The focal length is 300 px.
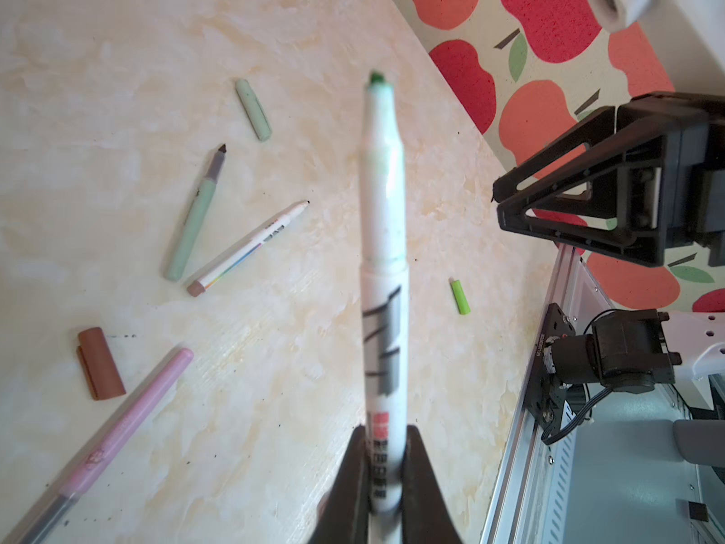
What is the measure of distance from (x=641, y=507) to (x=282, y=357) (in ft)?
2.09

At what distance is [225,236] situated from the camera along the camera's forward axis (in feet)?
0.86

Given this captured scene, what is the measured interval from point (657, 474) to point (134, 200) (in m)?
0.87

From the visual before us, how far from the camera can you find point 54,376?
0.620 feet

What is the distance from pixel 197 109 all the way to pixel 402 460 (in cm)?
31.4

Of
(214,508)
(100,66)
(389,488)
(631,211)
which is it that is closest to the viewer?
(389,488)

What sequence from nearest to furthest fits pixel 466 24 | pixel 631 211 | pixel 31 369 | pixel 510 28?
pixel 631 211 → pixel 31 369 → pixel 510 28 → pixel 466 24

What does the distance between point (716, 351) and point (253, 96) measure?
1.778 feet

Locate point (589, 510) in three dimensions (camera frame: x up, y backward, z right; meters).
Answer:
(-0.306, -0.402, 0.313)

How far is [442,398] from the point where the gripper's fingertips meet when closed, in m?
0.26

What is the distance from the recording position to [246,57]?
32.6 centimetres

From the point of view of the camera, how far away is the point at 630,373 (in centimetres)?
34.8

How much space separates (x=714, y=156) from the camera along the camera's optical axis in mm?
120

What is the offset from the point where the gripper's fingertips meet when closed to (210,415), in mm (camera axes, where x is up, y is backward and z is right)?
(-43, -126, -110)

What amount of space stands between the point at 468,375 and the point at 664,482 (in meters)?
0.54

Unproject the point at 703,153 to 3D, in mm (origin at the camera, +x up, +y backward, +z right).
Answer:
(47, -119, 146)

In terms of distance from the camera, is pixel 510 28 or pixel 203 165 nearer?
pixel 203 165

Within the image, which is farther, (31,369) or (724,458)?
(724,458)

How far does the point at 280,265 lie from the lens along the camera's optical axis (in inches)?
10.94

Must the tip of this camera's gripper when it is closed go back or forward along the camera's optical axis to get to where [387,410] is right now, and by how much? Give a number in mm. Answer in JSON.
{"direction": "back", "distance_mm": 24}

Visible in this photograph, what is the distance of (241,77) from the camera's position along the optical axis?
315 millimetres

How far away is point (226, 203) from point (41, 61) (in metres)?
0.15

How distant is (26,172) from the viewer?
0.21 metres

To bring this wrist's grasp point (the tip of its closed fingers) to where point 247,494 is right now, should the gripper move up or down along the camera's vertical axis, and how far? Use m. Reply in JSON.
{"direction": "down", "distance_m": 0.093}

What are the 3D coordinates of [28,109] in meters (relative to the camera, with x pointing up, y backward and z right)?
(0.102, -0.219, -0.223)

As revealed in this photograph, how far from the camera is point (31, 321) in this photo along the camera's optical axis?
0.626 ft
